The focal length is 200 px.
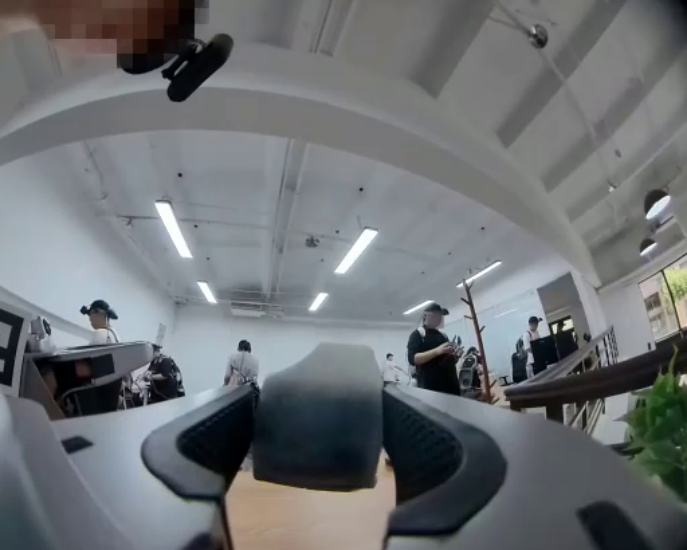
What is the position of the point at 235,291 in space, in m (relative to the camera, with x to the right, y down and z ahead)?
(-3.115, 0.463, 5.358)

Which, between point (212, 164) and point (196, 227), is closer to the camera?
point (212, 164)

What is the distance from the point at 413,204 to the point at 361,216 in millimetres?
948

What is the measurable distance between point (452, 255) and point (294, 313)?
4.89 metres

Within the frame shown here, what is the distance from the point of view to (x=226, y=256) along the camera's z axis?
389.8 cm

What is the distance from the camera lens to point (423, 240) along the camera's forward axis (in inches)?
175.09

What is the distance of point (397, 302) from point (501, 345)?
3877mm

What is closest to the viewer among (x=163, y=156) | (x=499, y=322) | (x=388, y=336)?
(x=163, y=156)

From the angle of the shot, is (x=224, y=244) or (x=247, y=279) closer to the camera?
(x=224, y=244)

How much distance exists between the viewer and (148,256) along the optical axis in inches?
127.99

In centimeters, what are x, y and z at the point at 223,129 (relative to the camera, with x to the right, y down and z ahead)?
(-55.3, -72.0, 77.1)

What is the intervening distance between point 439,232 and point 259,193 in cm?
358.7

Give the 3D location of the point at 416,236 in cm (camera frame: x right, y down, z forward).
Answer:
(157.0, -82.3, 430.0)

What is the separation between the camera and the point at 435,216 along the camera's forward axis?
12.429 feet

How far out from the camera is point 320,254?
178.25 inches

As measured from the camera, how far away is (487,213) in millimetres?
3736

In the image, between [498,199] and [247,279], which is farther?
[247,279]

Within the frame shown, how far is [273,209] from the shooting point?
9.862ft

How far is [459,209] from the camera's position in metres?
3.65

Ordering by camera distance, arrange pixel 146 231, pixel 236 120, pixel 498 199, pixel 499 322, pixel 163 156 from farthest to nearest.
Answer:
pixel 499 322
pixel 146 231
pixel 163 156
pixel 498 199
pixel 236 120

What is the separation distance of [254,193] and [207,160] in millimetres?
798

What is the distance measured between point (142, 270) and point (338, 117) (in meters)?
5.20

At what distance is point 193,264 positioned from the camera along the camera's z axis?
3.92 metres
